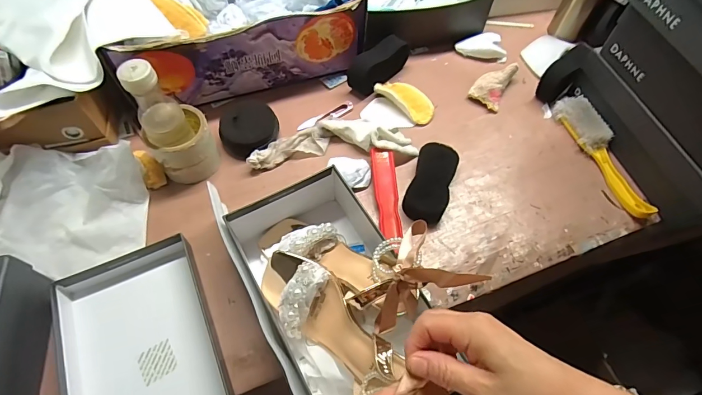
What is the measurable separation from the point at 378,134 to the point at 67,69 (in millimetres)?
434

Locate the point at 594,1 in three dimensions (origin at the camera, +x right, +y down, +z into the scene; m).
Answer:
(0.444, -0.357, 0.706)

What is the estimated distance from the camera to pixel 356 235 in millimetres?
550

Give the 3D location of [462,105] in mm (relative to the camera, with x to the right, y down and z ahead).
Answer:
(197, -163, 686)

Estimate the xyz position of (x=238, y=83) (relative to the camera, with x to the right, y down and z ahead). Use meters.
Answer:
(-0.191, -0.195, 0.661)

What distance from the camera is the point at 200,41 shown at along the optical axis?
0.560 m

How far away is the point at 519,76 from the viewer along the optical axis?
0.717 m

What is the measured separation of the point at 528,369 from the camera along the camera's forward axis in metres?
0.263

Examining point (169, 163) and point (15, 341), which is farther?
point (169, 163)

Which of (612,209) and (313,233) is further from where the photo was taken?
(612,209)

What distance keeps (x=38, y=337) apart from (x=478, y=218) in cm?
58.9

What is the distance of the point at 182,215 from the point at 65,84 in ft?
0.749

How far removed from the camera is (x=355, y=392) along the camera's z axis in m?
0.399

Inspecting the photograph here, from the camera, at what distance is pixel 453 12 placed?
28.47 inches

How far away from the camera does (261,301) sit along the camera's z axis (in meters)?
0.428

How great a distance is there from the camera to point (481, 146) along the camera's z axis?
64.4cm

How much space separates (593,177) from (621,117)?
9.9 cm

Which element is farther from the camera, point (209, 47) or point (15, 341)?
point (209, 47)

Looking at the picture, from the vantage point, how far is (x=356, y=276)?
0.462m

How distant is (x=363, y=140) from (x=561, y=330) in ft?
2.144

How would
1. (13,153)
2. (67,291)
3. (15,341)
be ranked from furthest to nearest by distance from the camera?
(13,153) > (67,291) > (15,341)

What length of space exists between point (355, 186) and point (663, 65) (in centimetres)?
44.3

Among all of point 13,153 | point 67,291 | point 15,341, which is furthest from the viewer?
point 13,153
